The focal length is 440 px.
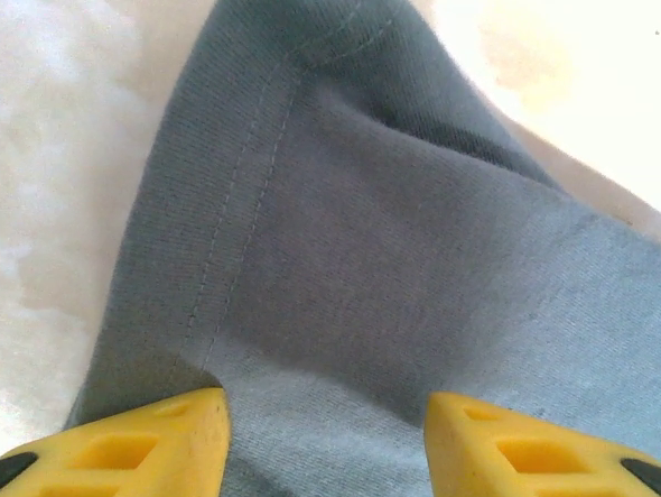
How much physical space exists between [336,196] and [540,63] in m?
0.062

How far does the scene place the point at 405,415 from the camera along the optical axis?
0.105m

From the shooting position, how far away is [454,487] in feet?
0.248

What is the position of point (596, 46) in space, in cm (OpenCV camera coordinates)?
(6.7, -5.1, 11.2)

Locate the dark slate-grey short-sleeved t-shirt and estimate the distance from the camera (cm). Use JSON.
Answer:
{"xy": [420, 292], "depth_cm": 10.1}

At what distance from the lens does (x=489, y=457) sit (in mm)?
65

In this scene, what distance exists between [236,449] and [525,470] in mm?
58

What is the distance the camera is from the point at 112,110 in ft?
0.255

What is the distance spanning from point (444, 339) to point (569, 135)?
0.062 meters

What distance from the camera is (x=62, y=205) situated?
0.078 m

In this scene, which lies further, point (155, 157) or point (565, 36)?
point (565, 36)

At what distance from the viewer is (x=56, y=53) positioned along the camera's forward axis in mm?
73

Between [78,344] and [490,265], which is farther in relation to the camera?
[490,265]

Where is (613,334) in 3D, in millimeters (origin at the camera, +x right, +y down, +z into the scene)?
(78, 24, 122)

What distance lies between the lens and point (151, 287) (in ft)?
0.268

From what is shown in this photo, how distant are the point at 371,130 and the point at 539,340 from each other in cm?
7.1

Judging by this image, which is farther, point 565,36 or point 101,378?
point 565,36

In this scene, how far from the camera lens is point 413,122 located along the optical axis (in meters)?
0.095
